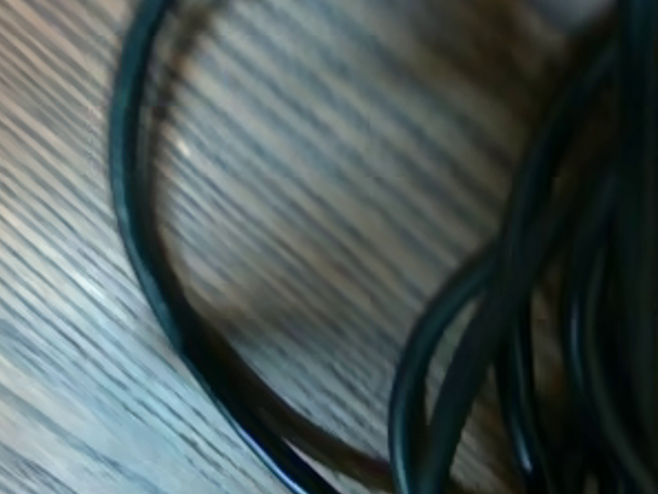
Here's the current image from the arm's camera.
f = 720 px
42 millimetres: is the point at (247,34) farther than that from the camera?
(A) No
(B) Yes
B

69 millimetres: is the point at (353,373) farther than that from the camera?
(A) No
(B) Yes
B

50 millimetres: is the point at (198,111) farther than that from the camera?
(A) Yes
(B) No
A

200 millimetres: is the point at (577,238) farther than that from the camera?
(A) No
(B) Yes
A

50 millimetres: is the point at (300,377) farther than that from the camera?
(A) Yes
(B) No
A

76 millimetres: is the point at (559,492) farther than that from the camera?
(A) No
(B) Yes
B

